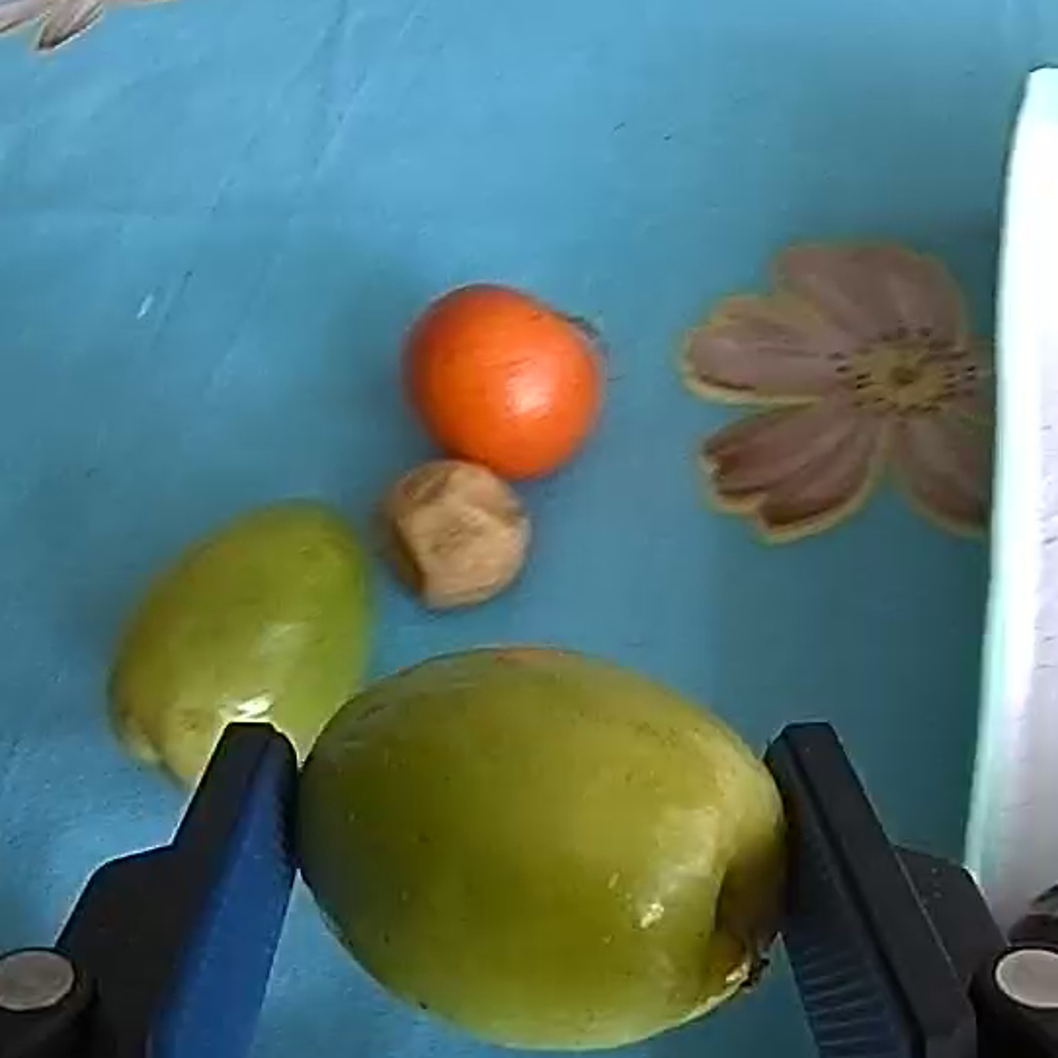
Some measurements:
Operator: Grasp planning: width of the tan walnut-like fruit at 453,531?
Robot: about 2.3 cm
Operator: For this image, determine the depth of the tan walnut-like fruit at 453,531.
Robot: about 19.0 cm
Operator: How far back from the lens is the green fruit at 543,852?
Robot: about 9.6 cm
